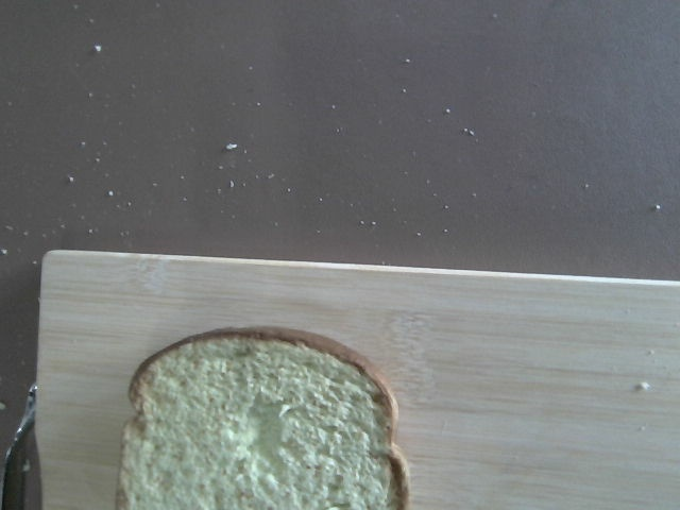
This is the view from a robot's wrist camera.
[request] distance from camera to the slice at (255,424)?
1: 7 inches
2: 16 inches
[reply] 1
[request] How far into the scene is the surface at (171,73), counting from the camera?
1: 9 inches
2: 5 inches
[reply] 1
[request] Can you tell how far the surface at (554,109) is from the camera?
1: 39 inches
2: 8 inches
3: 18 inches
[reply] 2
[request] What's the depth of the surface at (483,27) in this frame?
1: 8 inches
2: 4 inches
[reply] 1
